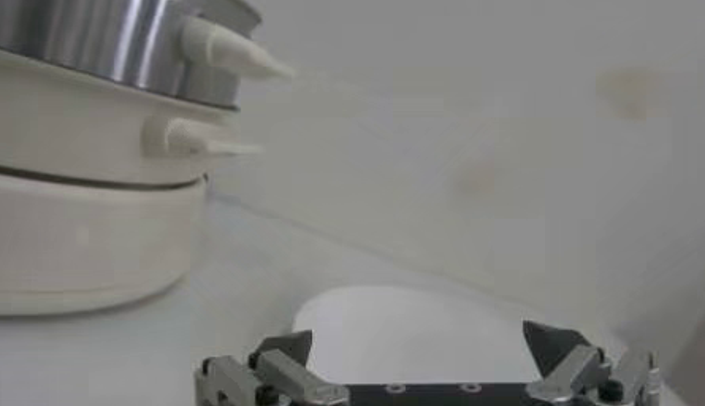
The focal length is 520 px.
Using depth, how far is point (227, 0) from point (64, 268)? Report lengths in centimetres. about 19.2 cm
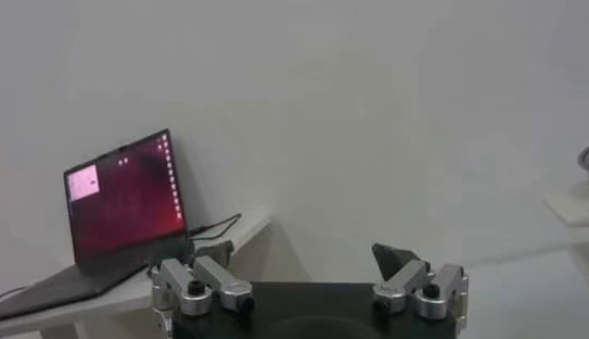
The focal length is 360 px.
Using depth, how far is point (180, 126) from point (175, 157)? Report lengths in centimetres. about 7.7 cm
